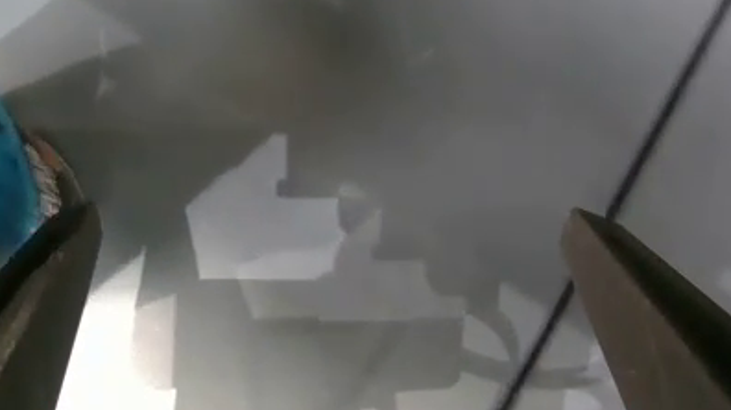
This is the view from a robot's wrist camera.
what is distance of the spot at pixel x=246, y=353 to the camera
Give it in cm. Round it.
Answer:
18 cm
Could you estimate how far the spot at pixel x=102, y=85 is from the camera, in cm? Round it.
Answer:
19 cm
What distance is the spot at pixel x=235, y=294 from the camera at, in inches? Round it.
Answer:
7 in
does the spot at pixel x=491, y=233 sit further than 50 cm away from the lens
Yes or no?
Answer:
No
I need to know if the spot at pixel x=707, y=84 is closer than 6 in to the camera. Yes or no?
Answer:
No
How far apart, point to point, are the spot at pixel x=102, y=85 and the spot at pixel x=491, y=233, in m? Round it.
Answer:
0.13 m
